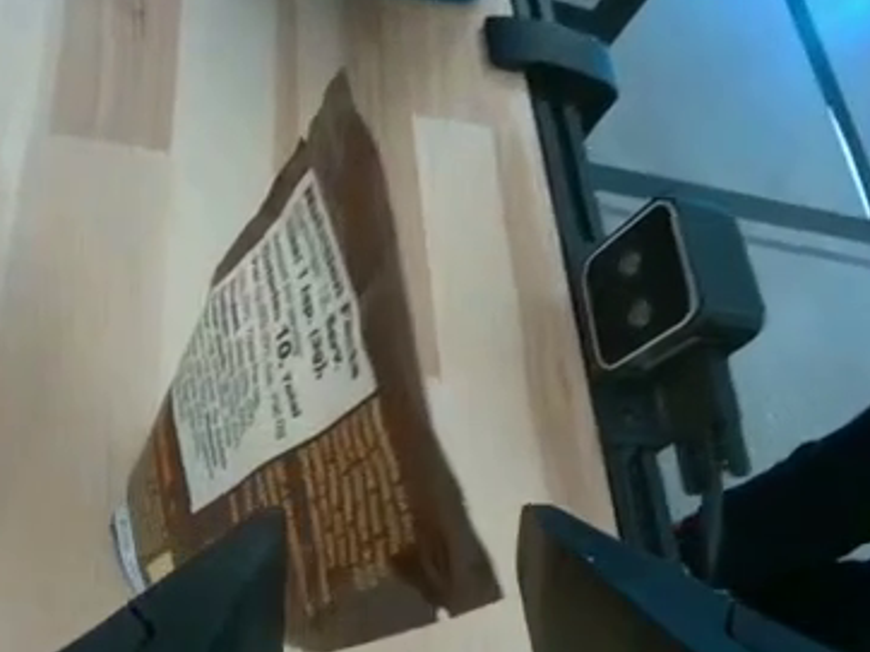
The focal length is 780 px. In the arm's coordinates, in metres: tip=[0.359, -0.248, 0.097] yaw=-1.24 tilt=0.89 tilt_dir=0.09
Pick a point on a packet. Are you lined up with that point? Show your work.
Packet: pixel (294, 431)
Where the gripper would land, going straight down: (415, 543)
Offset right in the picture ≈ -0.014 m
Offset up in the picture ≈ 0.023 m
Picture right, in the arm's axes = (cos(yaw), sin(yaw)) = (cos(-1.24), sin(-1.24)) = (0.325, -0.946)
Picture up, in the arm's axes = (-sin(yaw), cos(yaw)) = (0.946, 0.325)
Move = offset right × picture right + offset up × picture up = -0.014 × (0.325, -0.946) + 0.023 × (0.946, 0.325) = (0.017, 0.021) m
New position = tip + move = (0.359, -0.248) + (0.017, 0.021) = (0.376, -0.227) m
Length of the move = √(0.017² + 0.021²) = 0.027 m
Lined up (within 0.02 m)? 0.027 ≥ 0.02, so no
